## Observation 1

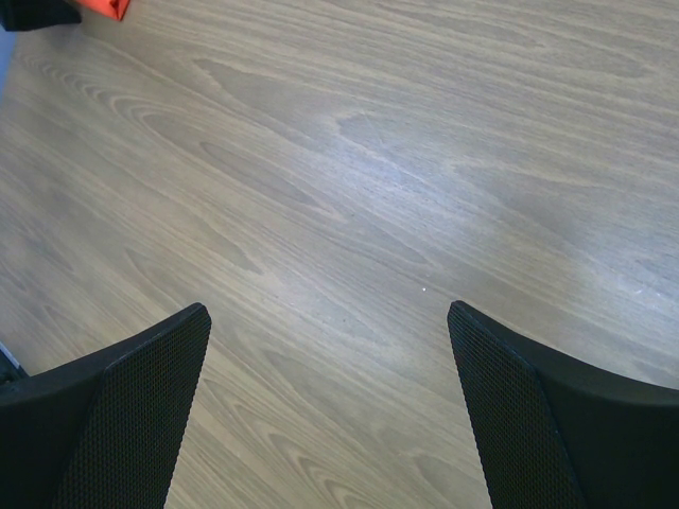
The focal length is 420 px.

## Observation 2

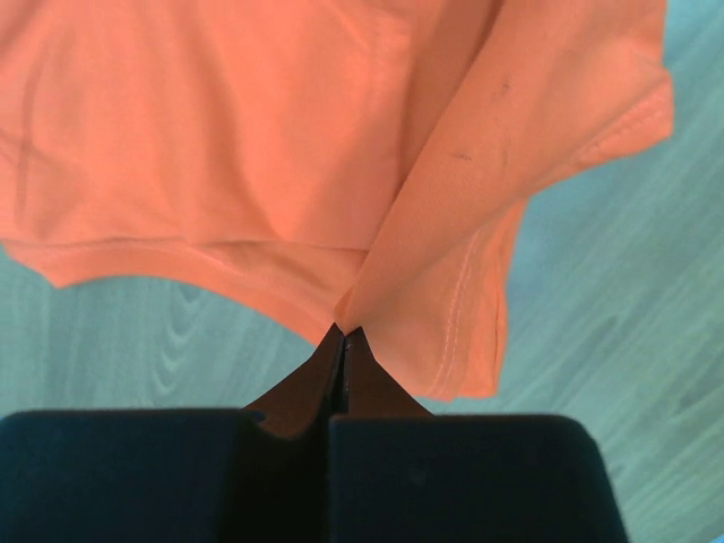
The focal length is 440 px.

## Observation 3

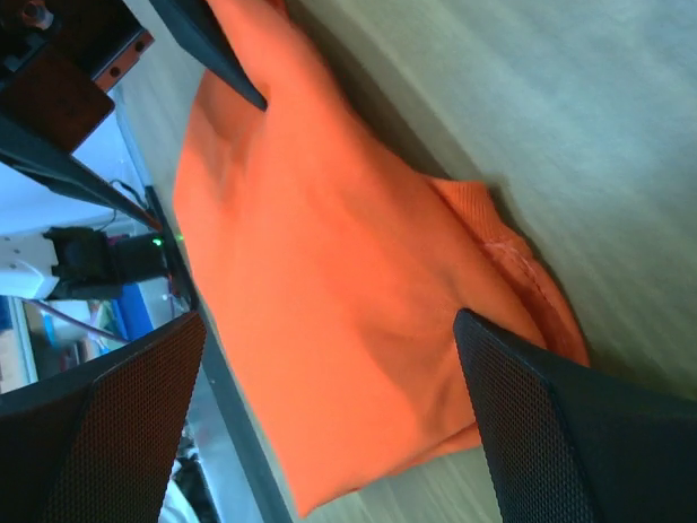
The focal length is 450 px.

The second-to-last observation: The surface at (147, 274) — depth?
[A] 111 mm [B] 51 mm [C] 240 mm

[C] 240 mm

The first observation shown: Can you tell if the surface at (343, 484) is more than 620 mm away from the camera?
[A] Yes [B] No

[B] No

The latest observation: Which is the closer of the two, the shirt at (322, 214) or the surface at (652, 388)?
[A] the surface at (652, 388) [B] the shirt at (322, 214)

[A] the surface at (652, 388)

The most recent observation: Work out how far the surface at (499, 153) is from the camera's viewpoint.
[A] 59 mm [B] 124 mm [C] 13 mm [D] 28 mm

[B] 124 mm

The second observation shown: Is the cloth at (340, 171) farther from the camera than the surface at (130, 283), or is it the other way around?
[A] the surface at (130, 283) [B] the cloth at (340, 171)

[A] the surface at (130, 283)

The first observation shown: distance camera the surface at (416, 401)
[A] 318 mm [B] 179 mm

[A] 318 mm

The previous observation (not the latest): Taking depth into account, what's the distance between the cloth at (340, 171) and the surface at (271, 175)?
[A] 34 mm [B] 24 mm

[A] 34 mm

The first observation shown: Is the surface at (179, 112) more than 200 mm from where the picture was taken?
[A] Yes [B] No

[A] Yes

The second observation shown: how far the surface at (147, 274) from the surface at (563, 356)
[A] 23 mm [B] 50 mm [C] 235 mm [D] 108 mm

[C] 235 mm

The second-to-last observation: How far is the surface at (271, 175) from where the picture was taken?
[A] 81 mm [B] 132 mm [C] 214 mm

[C] 214 mm

